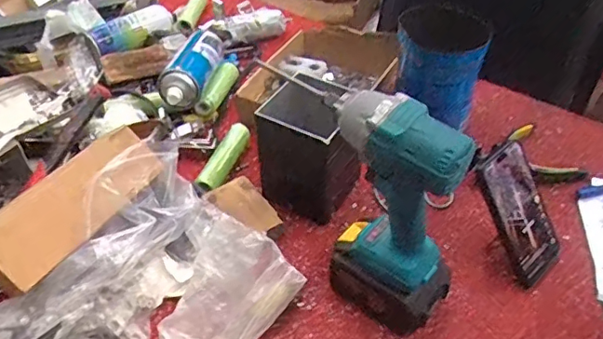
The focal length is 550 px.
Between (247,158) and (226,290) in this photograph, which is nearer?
(226,290)

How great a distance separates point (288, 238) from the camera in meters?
0.662

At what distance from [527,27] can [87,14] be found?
29.66 inches

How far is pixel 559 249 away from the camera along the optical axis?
0.590m

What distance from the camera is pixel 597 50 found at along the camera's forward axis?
89.2 centimetres

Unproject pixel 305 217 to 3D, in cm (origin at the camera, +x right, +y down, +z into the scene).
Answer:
(0.5, 5.9, 67.5)

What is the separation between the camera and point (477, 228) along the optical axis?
0.642 metres

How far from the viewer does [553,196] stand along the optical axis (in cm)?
62.5

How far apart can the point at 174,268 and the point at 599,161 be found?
51.3 cm

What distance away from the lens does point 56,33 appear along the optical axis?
0.792 metres

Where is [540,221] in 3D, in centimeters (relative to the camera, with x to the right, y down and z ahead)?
(25.1, 5.4, 57.9)

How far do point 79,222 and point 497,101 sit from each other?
526 mm

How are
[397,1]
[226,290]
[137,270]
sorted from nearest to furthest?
[226,290], [137,270], [397,1]

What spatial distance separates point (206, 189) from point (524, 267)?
1.238 ft

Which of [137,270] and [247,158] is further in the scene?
[247,158]

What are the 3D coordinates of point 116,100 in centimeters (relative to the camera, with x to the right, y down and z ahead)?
(-25.4, -9.5, 75.4)

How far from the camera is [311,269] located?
0.623 m

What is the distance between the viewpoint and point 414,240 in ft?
1.712

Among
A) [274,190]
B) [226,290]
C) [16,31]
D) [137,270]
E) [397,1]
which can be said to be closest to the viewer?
[226,290]

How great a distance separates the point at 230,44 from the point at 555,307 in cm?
58.7

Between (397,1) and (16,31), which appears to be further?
(397,1)

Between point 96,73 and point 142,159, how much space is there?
248 mm

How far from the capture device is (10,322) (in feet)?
1.812
